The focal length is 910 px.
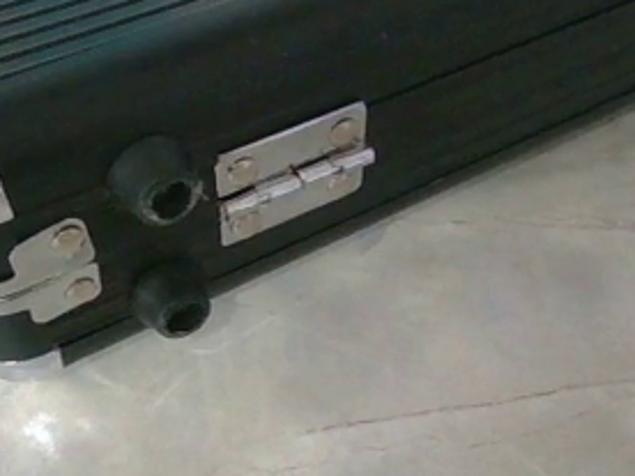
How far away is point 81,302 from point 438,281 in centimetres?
7.8

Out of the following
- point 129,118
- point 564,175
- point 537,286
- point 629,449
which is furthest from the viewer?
point 564,175

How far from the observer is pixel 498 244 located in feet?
0.69

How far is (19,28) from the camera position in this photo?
0.506ft

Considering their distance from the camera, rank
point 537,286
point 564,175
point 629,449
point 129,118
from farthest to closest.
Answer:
point 564,175 > point 537,286 > point 629,449 > point 129,118

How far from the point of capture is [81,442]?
0.17 metres

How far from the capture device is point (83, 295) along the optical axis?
6.75 inches

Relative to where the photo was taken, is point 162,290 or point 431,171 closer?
point 162,290

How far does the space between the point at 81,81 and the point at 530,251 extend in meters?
0.11

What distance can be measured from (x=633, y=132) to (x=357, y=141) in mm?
89

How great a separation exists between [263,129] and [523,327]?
71mm

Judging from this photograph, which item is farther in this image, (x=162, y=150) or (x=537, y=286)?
(x=537, y=286)

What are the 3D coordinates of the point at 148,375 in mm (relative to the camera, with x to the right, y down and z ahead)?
(-35, 28, 183)

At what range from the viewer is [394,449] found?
0.17 m

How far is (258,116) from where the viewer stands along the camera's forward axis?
0.17 meters

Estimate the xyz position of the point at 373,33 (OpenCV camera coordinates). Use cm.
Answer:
(1.1, -3.9, 17.4)

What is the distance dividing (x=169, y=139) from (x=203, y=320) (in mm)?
40

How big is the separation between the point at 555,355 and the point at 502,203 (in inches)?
1.72

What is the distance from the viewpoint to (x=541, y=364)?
0.19 metres

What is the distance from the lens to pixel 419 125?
0.20 m

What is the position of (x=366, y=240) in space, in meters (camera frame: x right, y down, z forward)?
(0.011, 0.001, 0.209)

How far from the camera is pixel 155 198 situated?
15.8 centimetres

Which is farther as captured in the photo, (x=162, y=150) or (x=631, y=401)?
(x=631, y=401)
